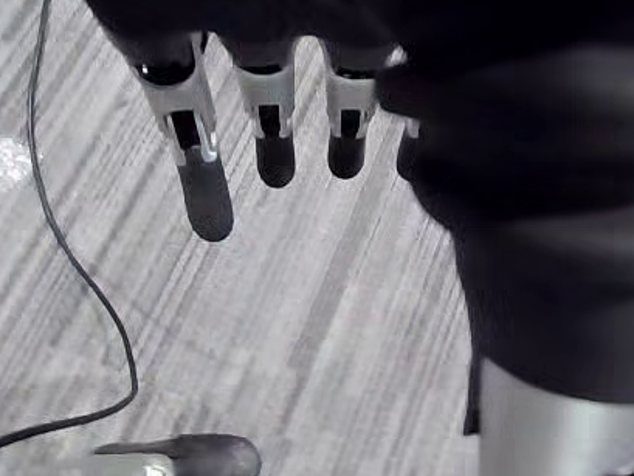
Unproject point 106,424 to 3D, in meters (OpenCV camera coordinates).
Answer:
(-0.220, 0.194, 0.497)

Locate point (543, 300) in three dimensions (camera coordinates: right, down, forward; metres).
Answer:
(0.032, 0.009, 0.066)

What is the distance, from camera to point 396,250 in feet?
1.967

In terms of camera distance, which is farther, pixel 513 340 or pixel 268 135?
pixel 268 135

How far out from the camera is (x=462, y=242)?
0.241ft

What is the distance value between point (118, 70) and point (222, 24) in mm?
508

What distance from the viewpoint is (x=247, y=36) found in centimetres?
8.7

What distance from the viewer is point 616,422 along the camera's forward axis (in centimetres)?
6.9

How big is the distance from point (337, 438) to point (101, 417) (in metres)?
0.261

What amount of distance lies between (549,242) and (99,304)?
1.693 ft

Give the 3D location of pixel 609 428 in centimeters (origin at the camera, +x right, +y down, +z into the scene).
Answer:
(4.4, 2.9, 7.0)

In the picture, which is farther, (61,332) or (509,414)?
(61,332)

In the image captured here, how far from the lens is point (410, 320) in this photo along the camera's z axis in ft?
1.952

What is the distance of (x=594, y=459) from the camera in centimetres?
7.4

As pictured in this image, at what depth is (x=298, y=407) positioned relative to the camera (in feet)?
1.805

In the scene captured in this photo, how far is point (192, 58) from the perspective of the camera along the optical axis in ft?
0.405

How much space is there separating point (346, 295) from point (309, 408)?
14.0 centimetres

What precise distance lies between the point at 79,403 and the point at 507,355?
521 mm

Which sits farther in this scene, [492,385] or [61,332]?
[61,332]

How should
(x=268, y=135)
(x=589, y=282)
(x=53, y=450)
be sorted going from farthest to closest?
(x=53, y=450) → (x=268, y=135) → (x=589, y=282)

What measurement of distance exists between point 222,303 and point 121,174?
0.593ft

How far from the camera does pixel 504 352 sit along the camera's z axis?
76mm

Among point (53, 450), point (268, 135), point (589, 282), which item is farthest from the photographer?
point (53, 450)
